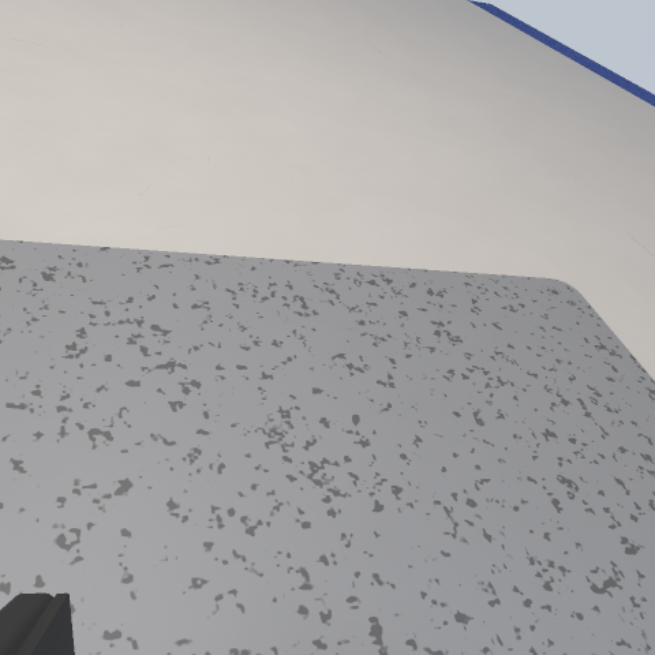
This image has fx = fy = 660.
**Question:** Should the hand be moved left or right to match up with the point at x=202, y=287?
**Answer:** Left

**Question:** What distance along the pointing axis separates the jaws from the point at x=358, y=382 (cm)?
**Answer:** Approx. 19.2 cm

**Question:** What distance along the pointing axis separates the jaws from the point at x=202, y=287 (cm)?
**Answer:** Approx. 22.5 cm

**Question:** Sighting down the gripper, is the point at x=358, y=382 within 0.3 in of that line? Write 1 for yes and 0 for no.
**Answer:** 0

